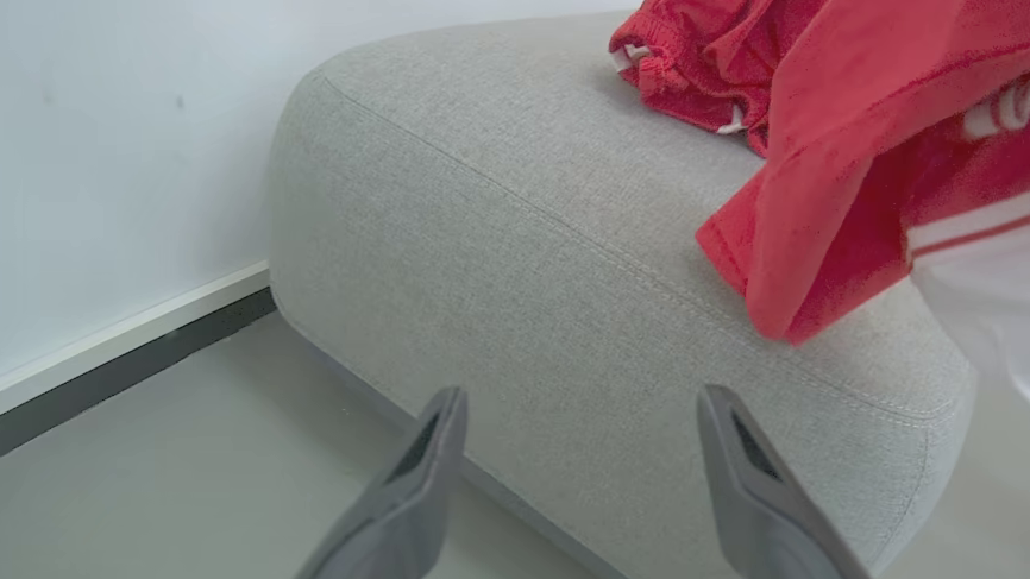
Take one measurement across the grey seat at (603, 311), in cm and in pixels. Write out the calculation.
Physical size ≈ 29.7 cm
Endpoints: (468, 454), (753, 154)
Apparent size = √((753 - 468)² + (454 - 154)²) = 414 px
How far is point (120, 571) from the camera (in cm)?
41.6
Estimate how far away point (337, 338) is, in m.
0.464
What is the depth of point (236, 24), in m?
0.446
